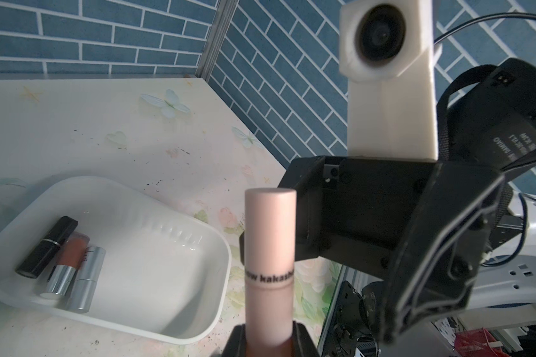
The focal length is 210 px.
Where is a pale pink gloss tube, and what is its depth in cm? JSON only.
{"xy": [269, 203], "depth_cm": 6.8}
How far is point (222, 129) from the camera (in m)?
0.63
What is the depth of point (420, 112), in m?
0.10
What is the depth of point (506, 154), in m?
0.14
